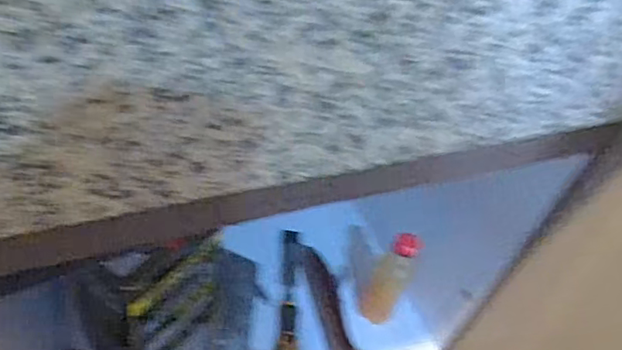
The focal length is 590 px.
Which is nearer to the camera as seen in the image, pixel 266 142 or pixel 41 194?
pixel 41 194

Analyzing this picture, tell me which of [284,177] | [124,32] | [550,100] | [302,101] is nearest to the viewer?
[124,32]

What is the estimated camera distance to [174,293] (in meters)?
0.683

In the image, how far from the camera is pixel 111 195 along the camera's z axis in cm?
32.6

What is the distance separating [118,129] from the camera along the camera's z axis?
11.67 inches

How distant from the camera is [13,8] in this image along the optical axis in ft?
0.744

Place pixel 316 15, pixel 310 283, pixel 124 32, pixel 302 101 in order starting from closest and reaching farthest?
pixel 124 32
pixel 316 15
pixel 302 101
pixel 310 283

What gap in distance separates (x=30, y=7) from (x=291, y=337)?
2.223 ft

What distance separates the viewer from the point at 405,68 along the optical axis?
350mm

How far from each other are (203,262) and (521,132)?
409mm

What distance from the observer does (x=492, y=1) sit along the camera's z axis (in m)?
0.338

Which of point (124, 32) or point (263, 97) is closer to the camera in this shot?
point (124, 32)

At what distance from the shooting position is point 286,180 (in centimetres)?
38.3

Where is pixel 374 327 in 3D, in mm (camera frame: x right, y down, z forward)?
(90, 224, 868)

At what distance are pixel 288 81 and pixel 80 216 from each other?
0.141 meters

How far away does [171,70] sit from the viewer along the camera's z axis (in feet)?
0.925

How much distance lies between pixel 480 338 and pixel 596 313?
15.4 cm

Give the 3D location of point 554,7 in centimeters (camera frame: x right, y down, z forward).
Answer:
(13.8, -9.6, 36.3)

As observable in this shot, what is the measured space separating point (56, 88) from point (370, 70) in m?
0.170

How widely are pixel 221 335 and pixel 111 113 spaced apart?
0.564 meters

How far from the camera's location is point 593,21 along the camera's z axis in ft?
1.268

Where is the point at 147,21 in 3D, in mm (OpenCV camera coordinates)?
(-73, -68, 257)

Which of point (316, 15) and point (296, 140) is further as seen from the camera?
point (296, 140)
